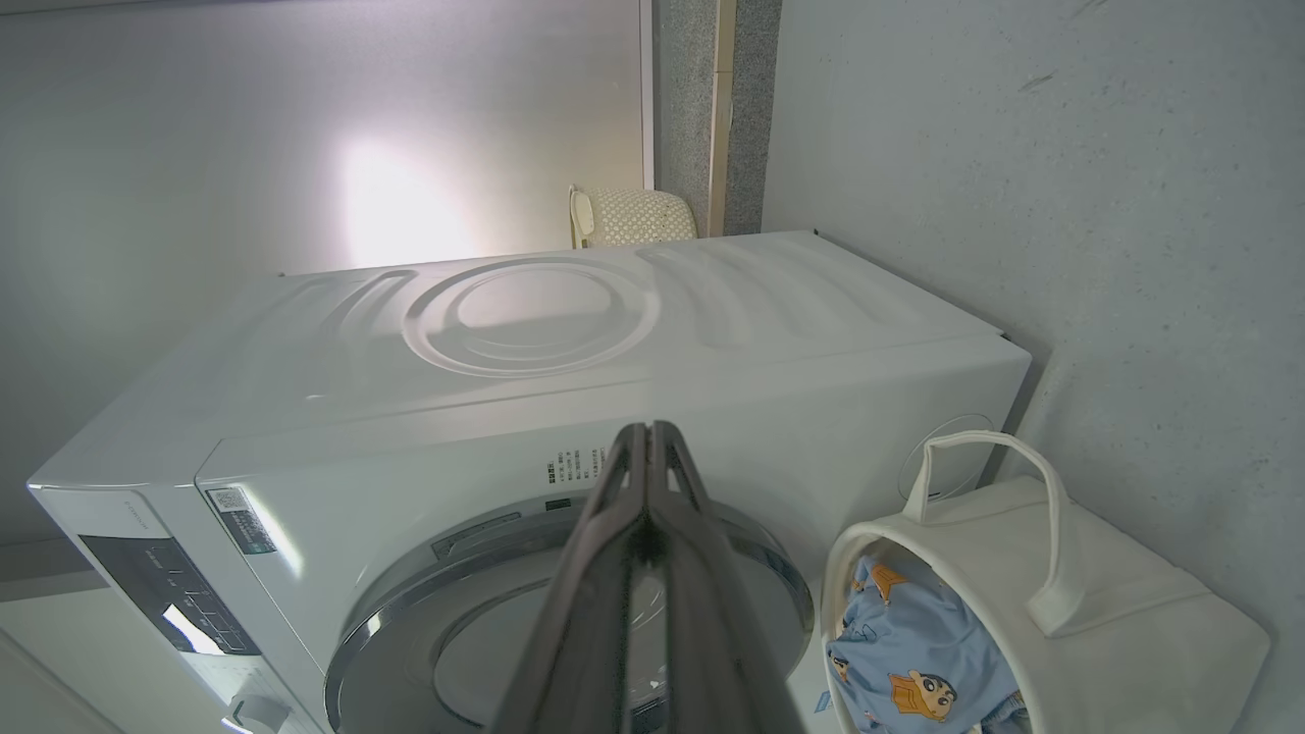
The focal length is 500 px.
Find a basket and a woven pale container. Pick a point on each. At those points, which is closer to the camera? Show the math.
Basket: pixel (1120, 601), depth ≈ 33.7 cm
Woven pale container: pixel (638, 216), depth ≈ 102.7 cm
Compare the depths: 33.7 < 102.7
Answer: basket
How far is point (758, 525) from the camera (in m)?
0.475
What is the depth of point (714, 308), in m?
0.554
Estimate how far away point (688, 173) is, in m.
1.069
